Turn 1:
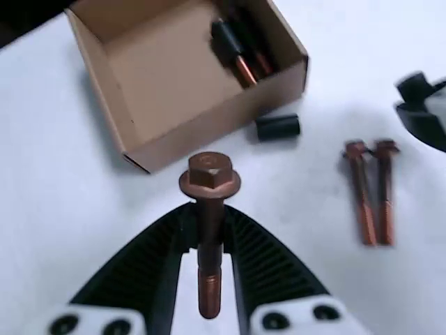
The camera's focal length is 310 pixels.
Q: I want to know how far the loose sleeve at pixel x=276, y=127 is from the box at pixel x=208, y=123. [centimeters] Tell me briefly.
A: It comes to 5.7 centimetres.
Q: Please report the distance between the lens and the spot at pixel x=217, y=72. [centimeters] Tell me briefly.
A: About 31.5 centimetres from the camera.
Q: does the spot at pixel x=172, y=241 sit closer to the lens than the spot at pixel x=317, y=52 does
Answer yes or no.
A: Yes.
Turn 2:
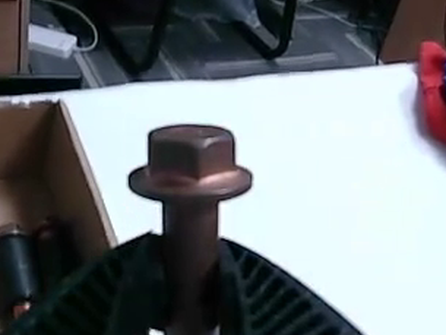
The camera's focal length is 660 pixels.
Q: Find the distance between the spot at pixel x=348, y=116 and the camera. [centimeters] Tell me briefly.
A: Its depth is about 51.3 centimetres.
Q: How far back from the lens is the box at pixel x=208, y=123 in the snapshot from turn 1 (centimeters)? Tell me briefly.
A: 26.1 centimetres from the camera.
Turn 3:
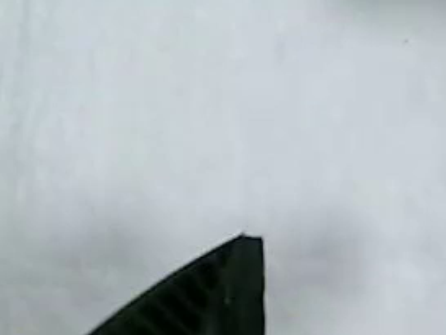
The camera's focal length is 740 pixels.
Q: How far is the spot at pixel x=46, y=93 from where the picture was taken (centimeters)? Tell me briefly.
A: Approximately 20.5 centimetres.
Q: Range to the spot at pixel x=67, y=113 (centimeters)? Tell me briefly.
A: The depth is 20.2 centimetres.
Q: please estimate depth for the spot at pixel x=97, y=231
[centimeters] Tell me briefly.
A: Roughly 18.9 centimetres from the viewpoint.
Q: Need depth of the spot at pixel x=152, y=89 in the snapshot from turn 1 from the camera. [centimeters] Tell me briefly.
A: Around 32.4 centimetres.
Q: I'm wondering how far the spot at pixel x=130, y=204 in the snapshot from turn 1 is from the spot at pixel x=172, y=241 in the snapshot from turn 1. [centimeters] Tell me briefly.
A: Best guess: 17.7 centimetres.
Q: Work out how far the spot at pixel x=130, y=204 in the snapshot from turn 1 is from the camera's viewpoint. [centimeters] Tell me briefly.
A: 27.3 centimetres, roughly.
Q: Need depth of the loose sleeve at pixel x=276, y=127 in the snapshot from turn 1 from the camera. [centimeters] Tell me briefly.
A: 26.4 centimetres or so.
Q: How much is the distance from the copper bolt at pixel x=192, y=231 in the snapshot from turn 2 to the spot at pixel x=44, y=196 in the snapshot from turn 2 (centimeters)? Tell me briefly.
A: Best guess: 30.8 centimetres.
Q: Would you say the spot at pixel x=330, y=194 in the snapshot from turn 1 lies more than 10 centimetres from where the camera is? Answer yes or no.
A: Yes.
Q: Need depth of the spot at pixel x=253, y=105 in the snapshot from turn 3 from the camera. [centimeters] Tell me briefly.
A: I'd say 19.3 centimetres.
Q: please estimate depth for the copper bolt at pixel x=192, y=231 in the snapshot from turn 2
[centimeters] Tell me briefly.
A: I'd estimate 12.5 centimetres.
